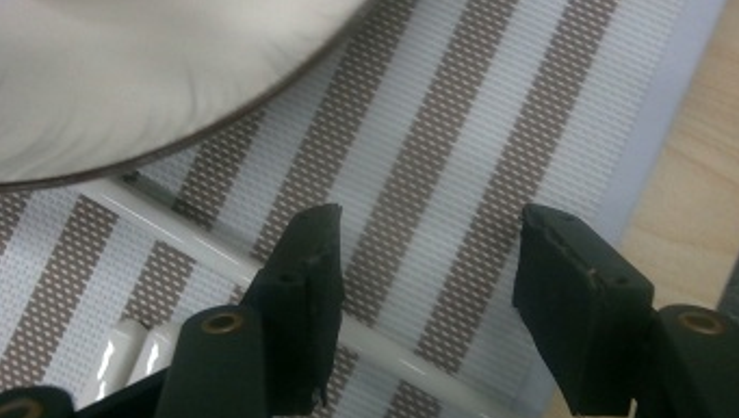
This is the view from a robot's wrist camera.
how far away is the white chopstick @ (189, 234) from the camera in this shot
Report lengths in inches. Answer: About 4.6 inches.
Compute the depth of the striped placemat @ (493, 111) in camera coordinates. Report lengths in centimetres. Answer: About 11.4 centimetres.
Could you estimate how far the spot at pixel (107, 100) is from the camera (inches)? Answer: About 4.3 inches.
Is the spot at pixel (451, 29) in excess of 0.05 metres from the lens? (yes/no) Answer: Yes.
